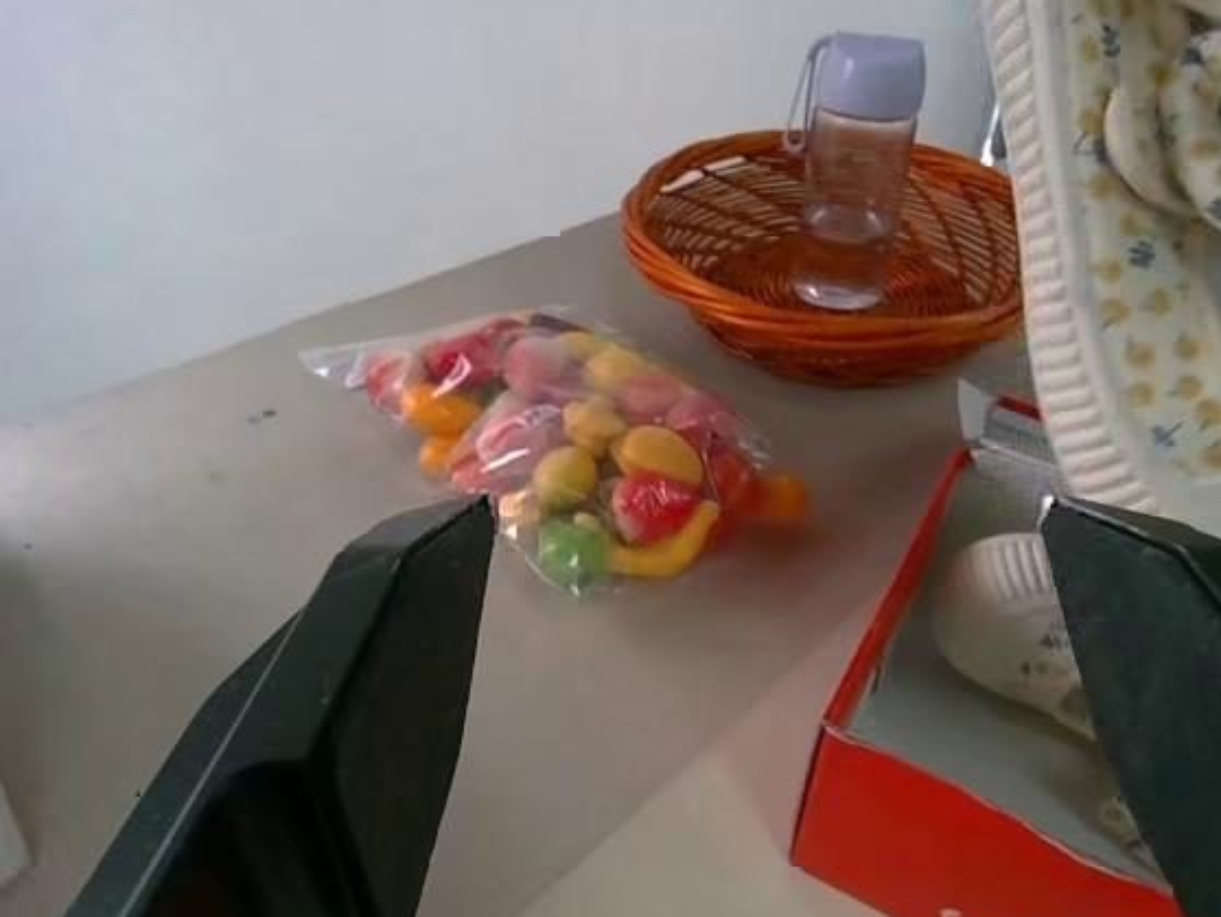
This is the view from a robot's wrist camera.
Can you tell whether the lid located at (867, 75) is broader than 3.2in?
No.

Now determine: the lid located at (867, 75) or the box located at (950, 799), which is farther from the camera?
lid

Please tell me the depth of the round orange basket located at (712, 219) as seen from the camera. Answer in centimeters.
54.1

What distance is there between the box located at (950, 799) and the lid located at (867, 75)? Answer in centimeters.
35.8

